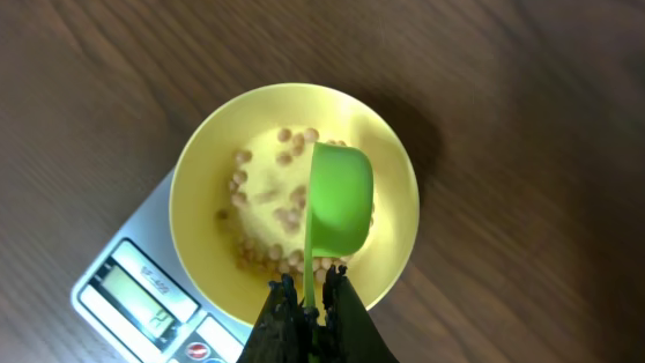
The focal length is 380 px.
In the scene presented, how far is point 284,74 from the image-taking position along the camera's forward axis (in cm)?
27.2

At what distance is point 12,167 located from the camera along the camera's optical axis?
0.259 m

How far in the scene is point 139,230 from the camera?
0.770 feet

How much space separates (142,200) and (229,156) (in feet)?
0.308

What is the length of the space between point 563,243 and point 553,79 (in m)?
0.117

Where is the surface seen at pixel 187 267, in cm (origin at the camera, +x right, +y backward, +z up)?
(-6.4, -17.4, -4.1)

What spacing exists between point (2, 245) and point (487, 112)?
360mm

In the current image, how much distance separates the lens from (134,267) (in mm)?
234

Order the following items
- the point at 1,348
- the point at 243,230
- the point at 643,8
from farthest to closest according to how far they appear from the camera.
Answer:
the point at 643,8 > the point at 1,348 > the point at 243,230

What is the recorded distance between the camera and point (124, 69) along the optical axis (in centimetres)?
26.8

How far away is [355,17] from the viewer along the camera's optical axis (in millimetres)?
278

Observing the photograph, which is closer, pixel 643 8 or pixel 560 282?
pixel 560 282

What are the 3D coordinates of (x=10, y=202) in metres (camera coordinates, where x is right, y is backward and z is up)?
(-0.226, -0.256, -0.016)

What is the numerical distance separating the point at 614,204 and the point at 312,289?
0.276 m

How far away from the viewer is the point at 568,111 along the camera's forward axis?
0.276 m

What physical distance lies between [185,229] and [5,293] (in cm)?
17.9

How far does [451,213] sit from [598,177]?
0.350ft

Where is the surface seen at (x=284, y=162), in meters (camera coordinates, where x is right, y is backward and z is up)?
(-0.022, -0.221, 0.011)

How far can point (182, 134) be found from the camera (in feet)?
0.870

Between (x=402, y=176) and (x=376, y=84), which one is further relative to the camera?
(x=376, y=84)

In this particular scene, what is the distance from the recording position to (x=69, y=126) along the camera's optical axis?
0.862 feet

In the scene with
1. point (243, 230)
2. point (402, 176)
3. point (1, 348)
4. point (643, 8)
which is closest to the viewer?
point (402, 176)

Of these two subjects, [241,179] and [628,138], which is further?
[628,138]
